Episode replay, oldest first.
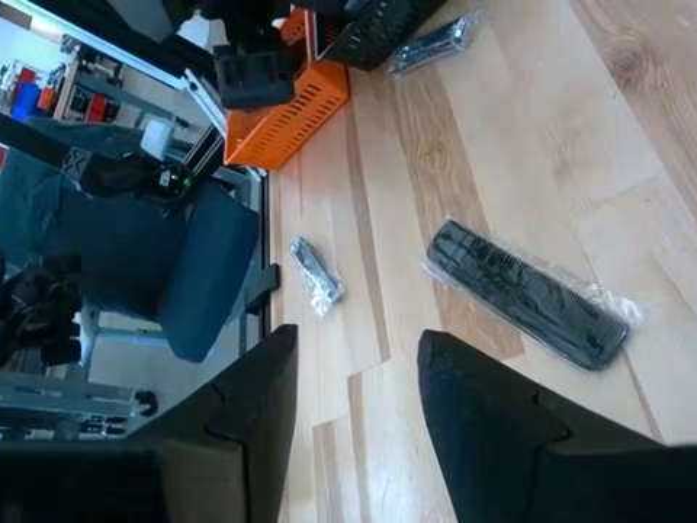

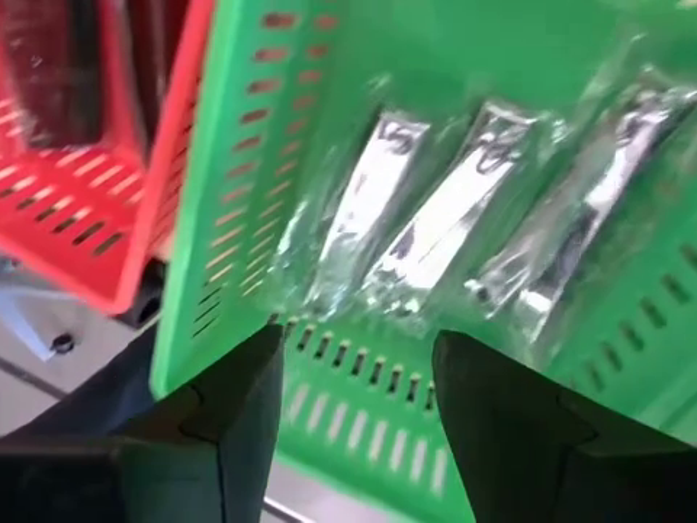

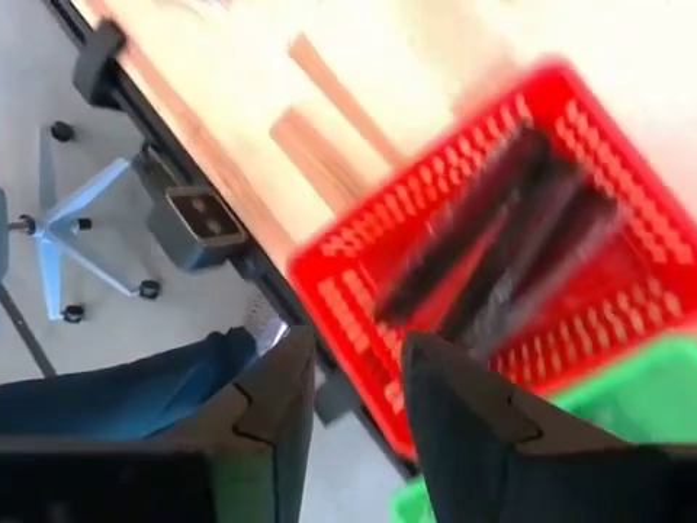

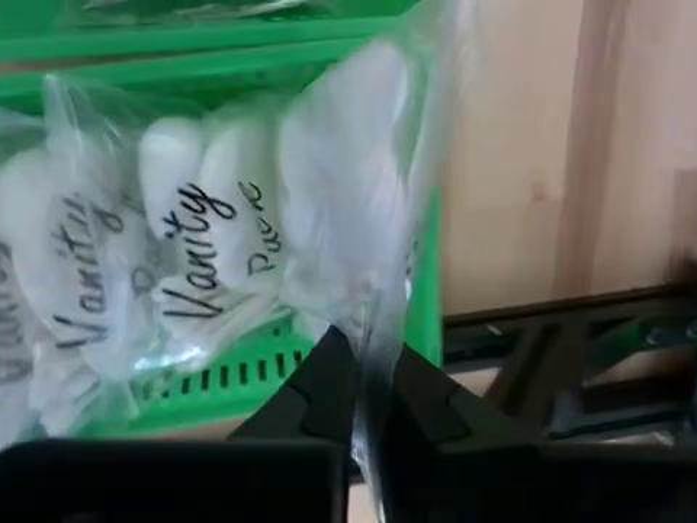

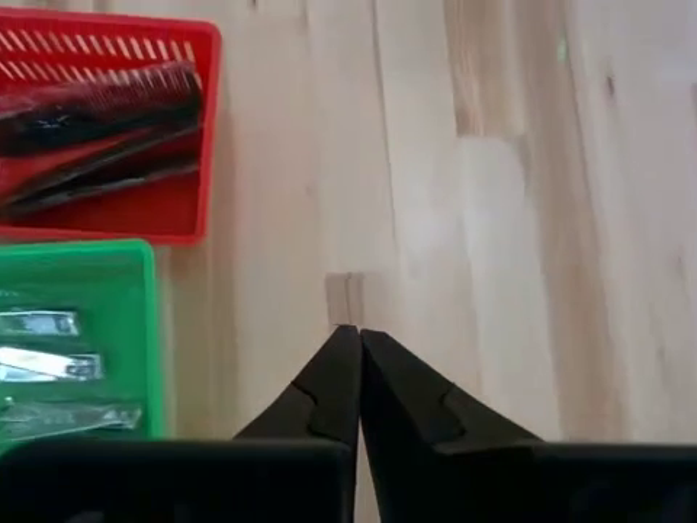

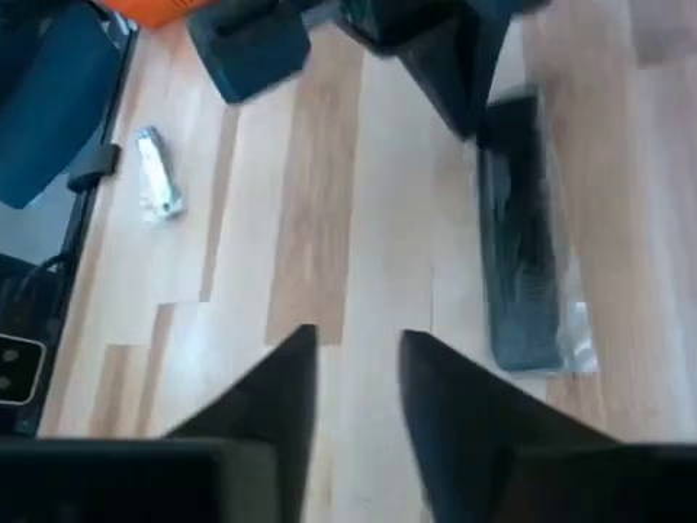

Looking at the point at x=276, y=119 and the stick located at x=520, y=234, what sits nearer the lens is the stick located at x=520, y=234.
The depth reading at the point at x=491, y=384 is 76 millimetres.
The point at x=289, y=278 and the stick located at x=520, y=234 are 116 millimetres apart.
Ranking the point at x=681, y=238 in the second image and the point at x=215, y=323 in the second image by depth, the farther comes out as the point at x=215, y=323 in the second image.
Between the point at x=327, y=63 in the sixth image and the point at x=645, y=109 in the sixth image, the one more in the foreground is the point at x=645, y=109 in the sixth image.
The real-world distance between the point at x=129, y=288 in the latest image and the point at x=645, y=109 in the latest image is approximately 302 millimetres.
